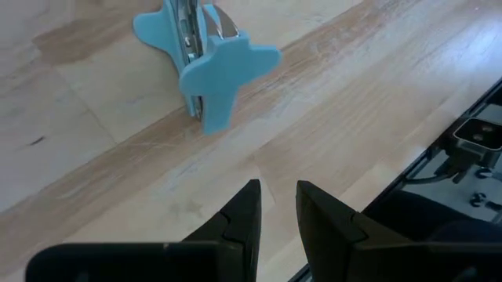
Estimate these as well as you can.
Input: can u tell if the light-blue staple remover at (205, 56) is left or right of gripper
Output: left
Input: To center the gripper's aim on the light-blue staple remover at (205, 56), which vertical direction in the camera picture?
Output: up
